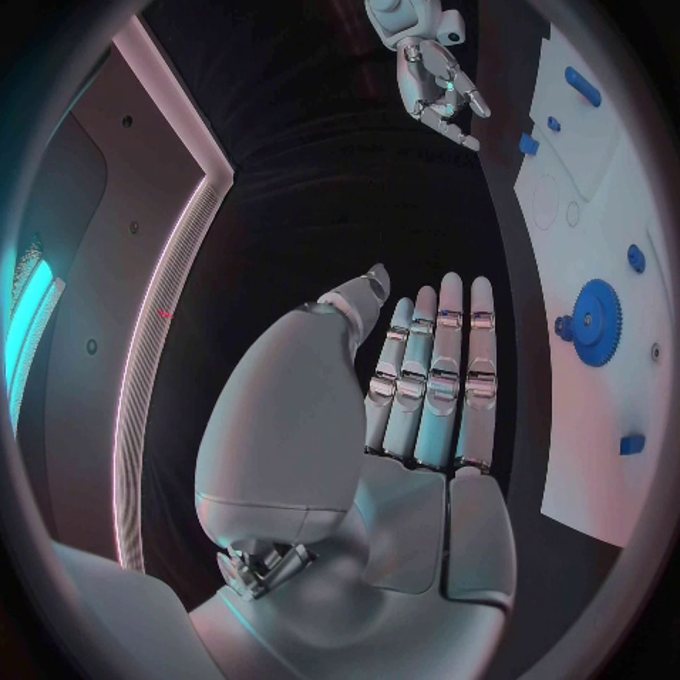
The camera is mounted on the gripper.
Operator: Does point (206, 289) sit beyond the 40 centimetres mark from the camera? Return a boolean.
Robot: true
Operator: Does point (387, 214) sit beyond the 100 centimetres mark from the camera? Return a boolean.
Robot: false
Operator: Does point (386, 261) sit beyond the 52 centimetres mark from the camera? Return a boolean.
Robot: true
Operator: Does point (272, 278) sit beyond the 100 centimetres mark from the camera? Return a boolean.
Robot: false
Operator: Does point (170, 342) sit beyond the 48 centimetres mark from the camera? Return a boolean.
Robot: true
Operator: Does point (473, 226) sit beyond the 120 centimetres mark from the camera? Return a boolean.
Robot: false
